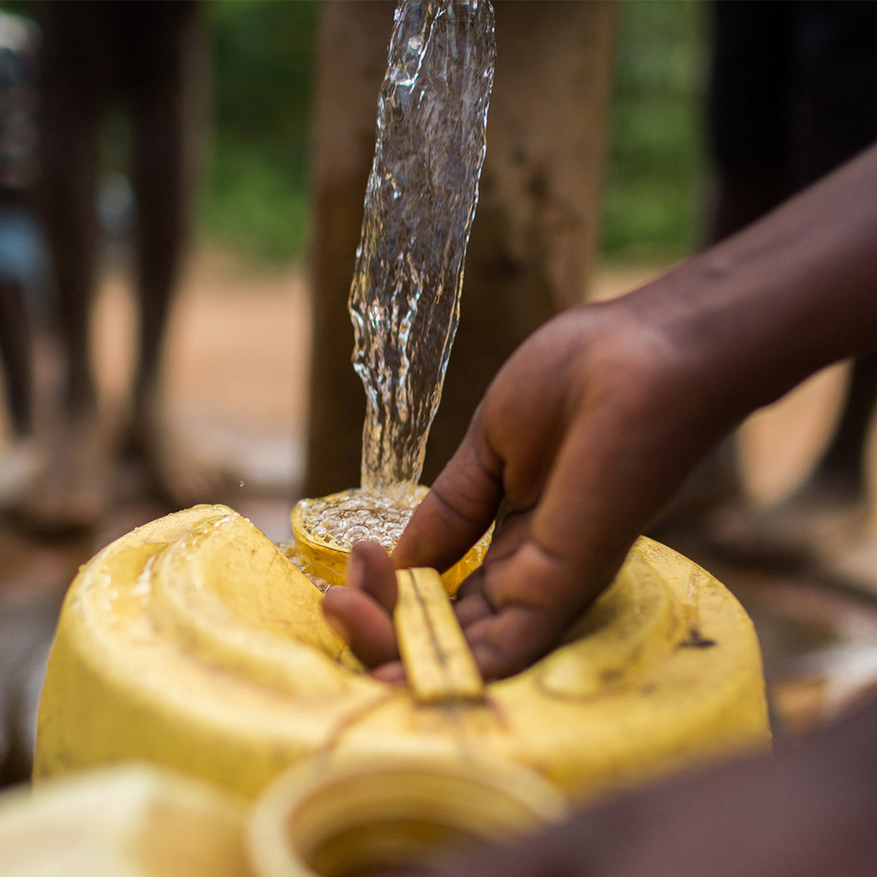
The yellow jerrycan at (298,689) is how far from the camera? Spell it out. Fifty-one centimetres
